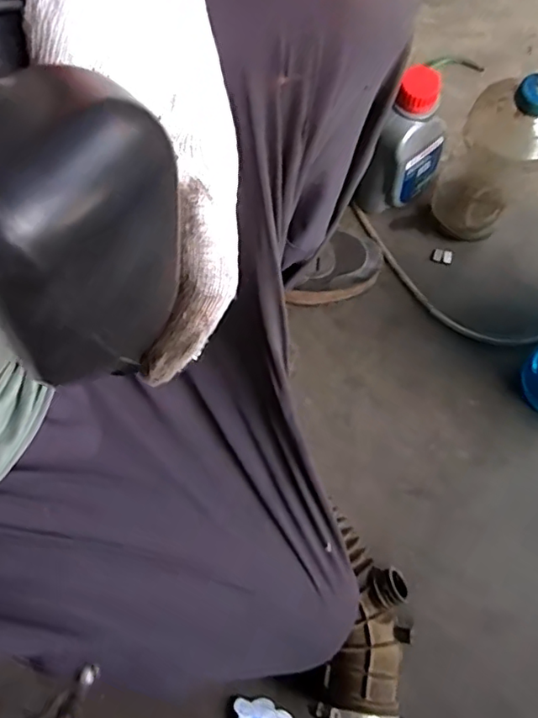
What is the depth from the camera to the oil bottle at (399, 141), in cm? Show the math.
Edge pixels: (433, 67), (373, 214)
True size parallel to the image plane ~ 20.0 cm
Apparent size = sqrt((433 - 373)**2 + (214 - 67)**2) = 159 px
Focal length ~ 570 px
Depth = focal length * true size / apparent size = 570 * 20.0 / 159 = 71.7 cm
